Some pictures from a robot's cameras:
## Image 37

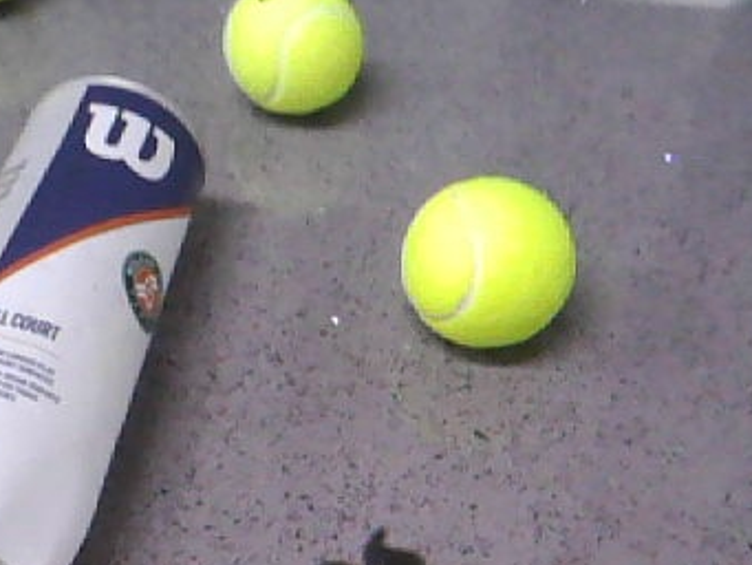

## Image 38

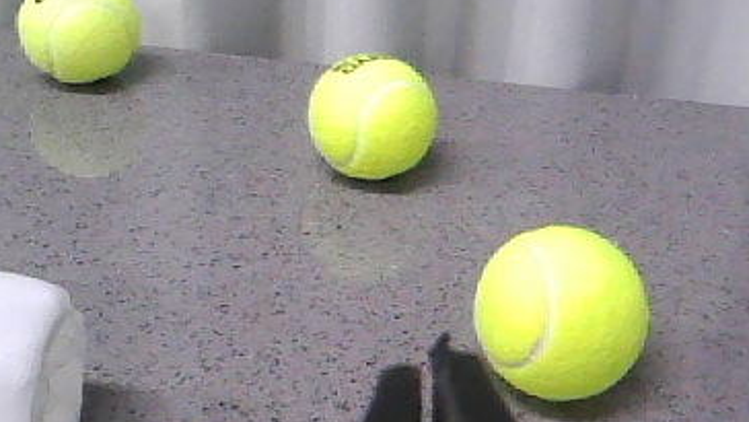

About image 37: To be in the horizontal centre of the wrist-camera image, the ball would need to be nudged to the left.
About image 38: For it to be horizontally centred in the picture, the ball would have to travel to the left.
